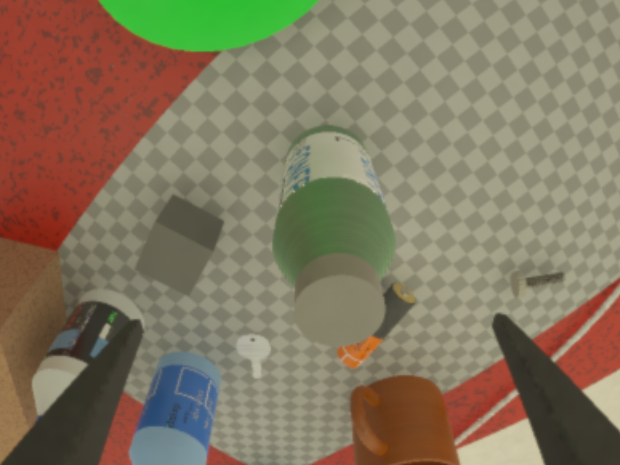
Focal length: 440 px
### Range to the bolt seen at [523, 283]?
1. 0.28 meters
2. 0.50 meters
1

### What's the distance from my viewpoint to the battery seen at [396, 310]?
1. 0.57 meters
2. 0.29 meters
2

### Is it the case that the key seen at [253, 348] lies farther from the camera than the bottle seen at [334, 236]?
1. No
2. Yes
2

### Depth to the cube seen at [180, 246], please.
1. 0.25 meters
2. 0.05 meters
3. 0.12 meters
1

### In this image, which is closer: the point at [420, 289] or the point at [301, 387]?
1. the point at [301, 387]
2. the point at [420, 289]
2

### Checking: how far is the point at [45, 425] from my camera right now?
1. 0.08 meters
2. 0.14 meters
3. 0.04 meters
1

